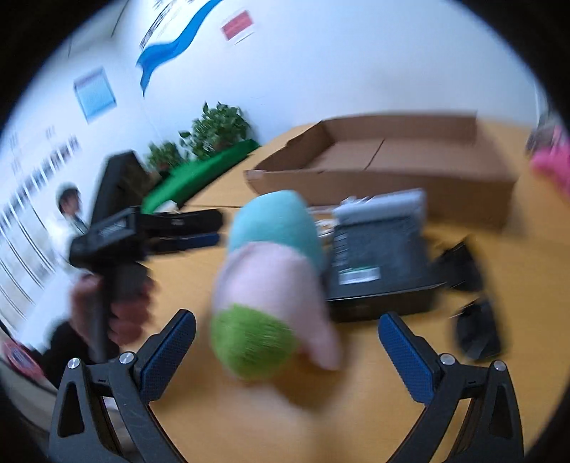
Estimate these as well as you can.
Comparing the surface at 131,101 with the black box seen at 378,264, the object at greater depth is the surface at 131,101.
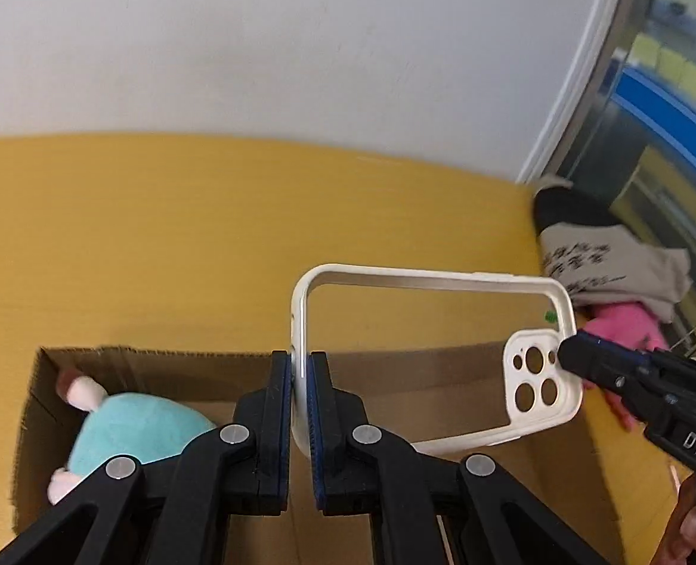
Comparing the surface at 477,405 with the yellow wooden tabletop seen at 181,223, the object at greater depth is the yellow wooden tabletop seen at 181,223.
